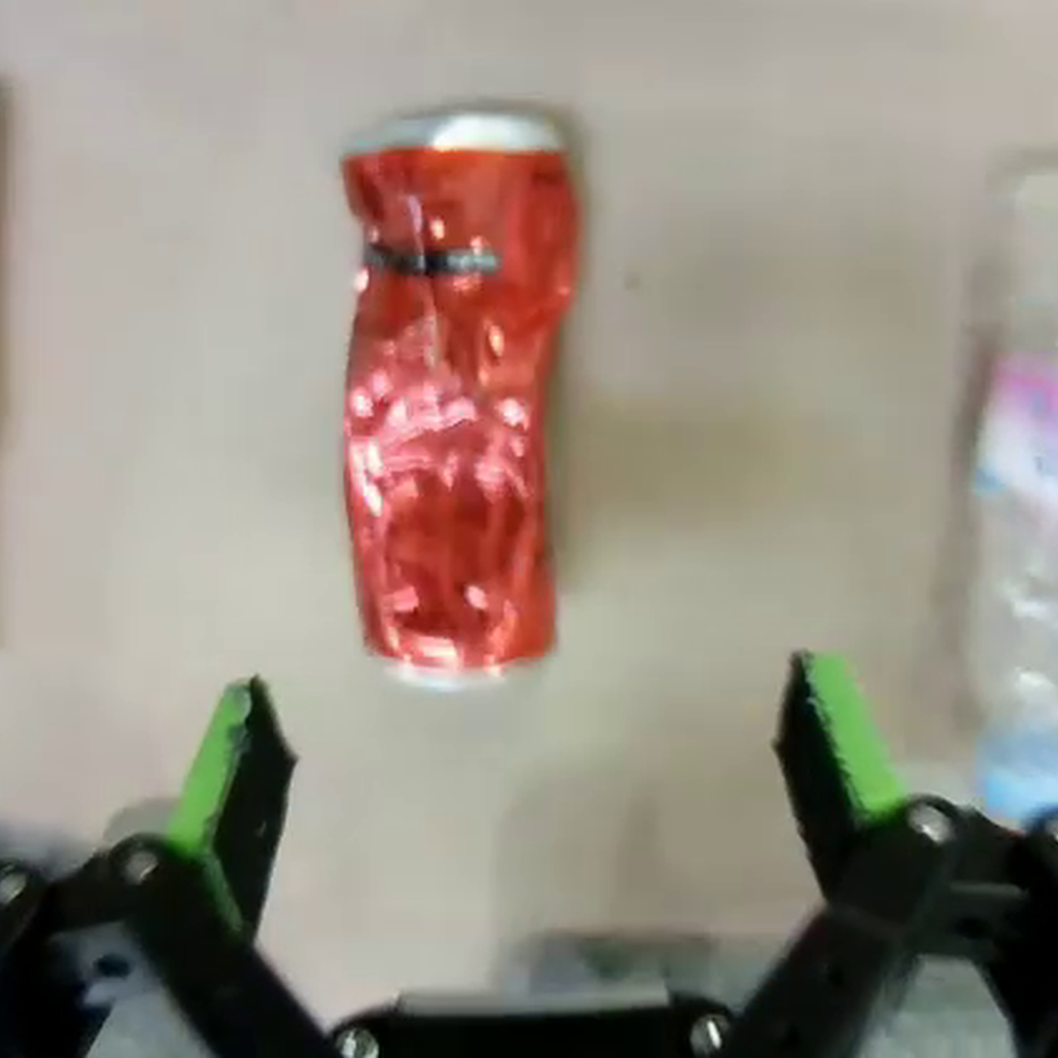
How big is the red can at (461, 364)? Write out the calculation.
True size ~ 12.9 cm
Endpoints: (461, 111), (461, 680)
Size in the image = 680 - 111 = 569 px
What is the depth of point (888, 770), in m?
0.113
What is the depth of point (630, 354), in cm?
23.5
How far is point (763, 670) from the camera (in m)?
0.256
